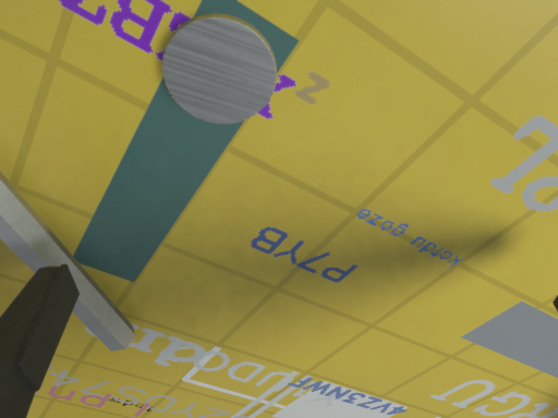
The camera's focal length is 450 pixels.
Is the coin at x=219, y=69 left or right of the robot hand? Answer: left
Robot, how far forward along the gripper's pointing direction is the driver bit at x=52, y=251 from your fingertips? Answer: approx. 0.9 centimeters
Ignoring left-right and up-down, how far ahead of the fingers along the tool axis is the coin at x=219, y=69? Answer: approx. 1.2 centimeters
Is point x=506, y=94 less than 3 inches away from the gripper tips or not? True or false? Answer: true
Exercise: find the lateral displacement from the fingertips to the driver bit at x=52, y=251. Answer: left by 6.1 centimeters
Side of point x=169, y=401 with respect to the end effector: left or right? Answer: left
